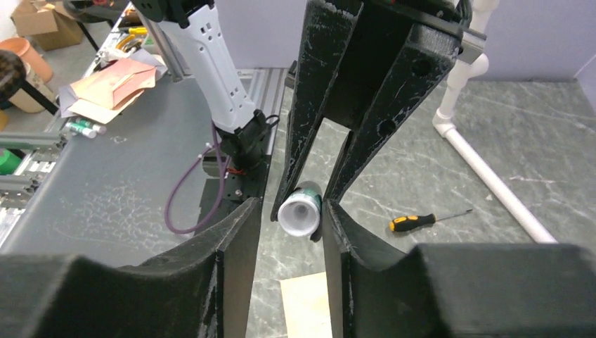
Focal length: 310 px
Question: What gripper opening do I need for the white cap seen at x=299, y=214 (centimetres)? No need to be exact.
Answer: approx. 2 centimetres

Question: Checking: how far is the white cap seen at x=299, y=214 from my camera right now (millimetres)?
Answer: approx. 148 millimetres

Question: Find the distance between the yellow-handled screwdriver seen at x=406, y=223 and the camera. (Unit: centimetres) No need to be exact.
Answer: approx. 54 centimetres

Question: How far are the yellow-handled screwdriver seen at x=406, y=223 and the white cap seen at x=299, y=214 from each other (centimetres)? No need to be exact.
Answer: approx. 44 centimetres

